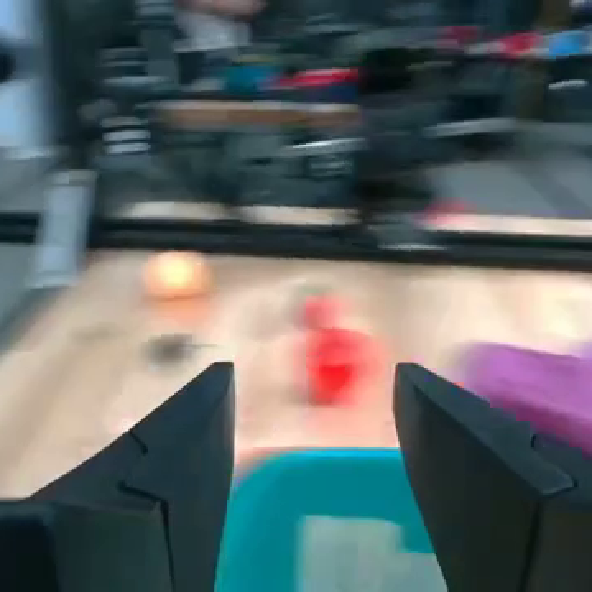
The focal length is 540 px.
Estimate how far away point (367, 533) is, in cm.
28.7
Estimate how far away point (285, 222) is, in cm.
77.7
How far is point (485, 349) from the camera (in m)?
0.515
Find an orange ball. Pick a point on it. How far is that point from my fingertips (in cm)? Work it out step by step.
Where the fingertips would meet: at (327, 387), depth ≈ 10.9 cm
Orange ball: at (175, 270), depth ≈ 60.3 cm
Forward = object depth − fingertip depth = 60.3 − 10.9 = 49.4 cm
Right of the fingertips ≈ -12.3 cm
Down from the fingertips ≈ -4.6 cm
Total distance = √(forward² + right² + down²) = √(49.4² + (-12.3)² + (-4.6)²) = 51.1 cm
